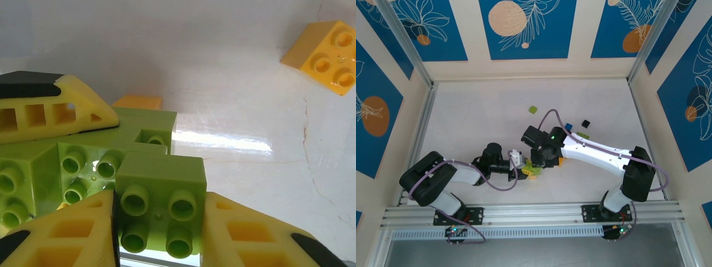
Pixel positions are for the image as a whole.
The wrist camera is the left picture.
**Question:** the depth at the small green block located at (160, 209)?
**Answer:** 8.5 centimeters

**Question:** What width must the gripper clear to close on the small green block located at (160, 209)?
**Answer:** 2.8 centimeters

